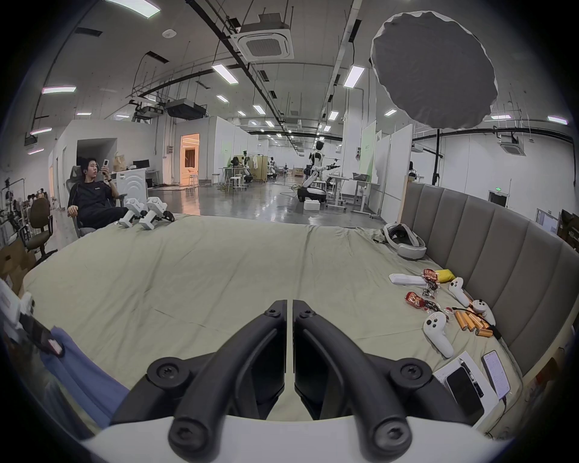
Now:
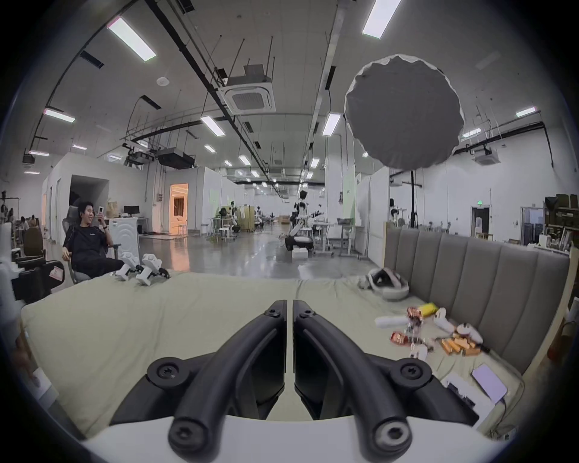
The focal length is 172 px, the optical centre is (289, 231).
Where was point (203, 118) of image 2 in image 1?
[214, 67]
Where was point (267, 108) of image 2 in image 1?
[285, 55]
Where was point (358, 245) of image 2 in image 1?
[371, 203]
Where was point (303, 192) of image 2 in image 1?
[319, 142]
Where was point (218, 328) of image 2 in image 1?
[218, 268]
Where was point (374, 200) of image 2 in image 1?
[393, 161]
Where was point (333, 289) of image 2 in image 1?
[346, 238]
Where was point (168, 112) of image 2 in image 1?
[177, 64]
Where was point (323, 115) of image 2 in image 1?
[345, 67]
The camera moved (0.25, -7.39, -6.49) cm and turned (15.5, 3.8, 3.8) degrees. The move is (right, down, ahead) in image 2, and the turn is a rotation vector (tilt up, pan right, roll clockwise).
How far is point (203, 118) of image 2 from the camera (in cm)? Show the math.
In image 1: (214, 67)
Lens distortion: too large to triangulate
Depth ≈ 343.6 cm
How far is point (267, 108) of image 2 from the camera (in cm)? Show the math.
In image 1: (285, 55)
Lens distortion: too large to triangulate
Depth ≈ 309.9 cm
